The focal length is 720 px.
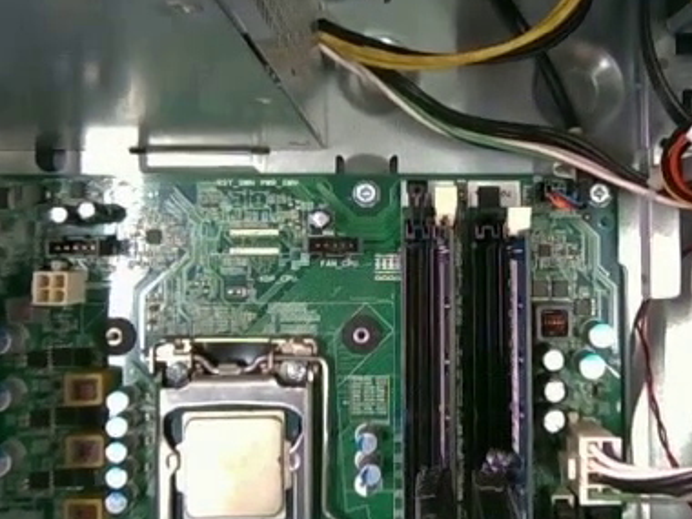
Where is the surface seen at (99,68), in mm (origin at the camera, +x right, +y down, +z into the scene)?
(-44, -34, 132)

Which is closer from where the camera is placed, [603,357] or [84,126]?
[84,126]

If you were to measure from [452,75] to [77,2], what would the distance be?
15.4 centimetres

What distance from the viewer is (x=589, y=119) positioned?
22.8 centimetres

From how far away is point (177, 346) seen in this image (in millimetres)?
225

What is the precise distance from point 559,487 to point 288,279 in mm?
103

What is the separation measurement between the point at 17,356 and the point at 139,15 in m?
0.161

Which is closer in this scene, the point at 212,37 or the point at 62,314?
the point at 212,37

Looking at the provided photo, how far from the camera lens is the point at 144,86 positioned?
0.145 meters

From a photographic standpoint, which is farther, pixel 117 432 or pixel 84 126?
pixel 117 432

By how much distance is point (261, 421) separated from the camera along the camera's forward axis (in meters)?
0.221

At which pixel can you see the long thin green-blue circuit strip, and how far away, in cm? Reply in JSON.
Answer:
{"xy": [487, 354], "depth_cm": 21.2}

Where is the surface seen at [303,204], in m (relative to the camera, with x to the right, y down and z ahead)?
(-0.013, -0.017, 0.225)

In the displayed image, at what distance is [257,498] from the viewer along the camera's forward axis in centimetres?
22.1

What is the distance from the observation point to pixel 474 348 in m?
0.213

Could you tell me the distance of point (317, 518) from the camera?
22.4cm

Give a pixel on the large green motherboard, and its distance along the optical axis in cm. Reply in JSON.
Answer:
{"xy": [295, 281], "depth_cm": 22.5}

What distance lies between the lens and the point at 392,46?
0.203 meters

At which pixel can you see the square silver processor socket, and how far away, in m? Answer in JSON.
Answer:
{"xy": [230, 461], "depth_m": 0.221}
